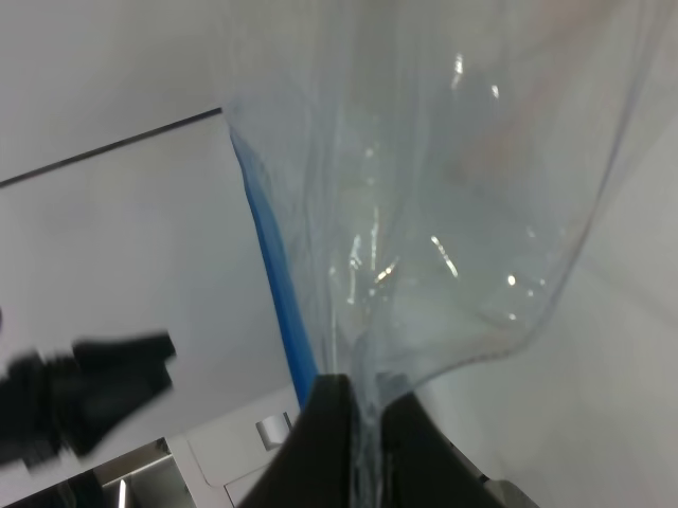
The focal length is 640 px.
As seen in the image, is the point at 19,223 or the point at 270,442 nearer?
the point at 19,223

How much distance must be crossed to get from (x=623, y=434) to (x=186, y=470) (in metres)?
1.371

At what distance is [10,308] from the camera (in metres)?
0.608

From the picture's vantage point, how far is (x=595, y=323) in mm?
273

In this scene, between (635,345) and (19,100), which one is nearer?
(635,345)

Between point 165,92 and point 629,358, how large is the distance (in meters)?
0.434

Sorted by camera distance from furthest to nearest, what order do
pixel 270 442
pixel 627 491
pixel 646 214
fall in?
pixel 270 442, pixel 646 214, pixel 627 491

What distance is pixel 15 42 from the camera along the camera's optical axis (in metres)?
0.501

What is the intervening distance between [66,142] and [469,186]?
1.287ft

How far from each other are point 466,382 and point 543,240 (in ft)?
0.588

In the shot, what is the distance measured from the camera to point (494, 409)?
0.410 meters

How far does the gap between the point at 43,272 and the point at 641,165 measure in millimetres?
542

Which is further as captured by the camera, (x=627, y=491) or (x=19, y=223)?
(x=19, y=223)

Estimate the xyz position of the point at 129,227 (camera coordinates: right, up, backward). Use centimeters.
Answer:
(-19.9, 2.6, -61.1)

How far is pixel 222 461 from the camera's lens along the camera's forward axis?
1.364m

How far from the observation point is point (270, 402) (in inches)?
52.88

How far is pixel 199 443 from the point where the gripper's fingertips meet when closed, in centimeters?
130.2

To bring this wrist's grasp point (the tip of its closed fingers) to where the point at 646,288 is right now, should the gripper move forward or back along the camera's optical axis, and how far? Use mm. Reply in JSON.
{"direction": "forward", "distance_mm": 115}

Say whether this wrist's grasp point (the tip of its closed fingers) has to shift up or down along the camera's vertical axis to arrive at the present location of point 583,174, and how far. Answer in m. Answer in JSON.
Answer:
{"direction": "up", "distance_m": 0.061}

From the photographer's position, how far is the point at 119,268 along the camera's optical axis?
62.6 cm

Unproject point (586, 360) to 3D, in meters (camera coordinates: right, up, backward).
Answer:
(0.109, -0.047, -0.290)

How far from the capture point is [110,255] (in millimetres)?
617

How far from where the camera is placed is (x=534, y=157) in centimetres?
26.7

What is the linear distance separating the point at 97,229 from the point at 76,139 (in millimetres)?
89

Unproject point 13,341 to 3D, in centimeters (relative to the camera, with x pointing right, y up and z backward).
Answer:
(-31.3, -8.3, -62.2)

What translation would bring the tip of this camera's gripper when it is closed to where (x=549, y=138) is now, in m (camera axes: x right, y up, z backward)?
(0.079, 0.076, -0.135)

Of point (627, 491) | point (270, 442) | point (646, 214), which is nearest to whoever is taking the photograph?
point (627, 491)
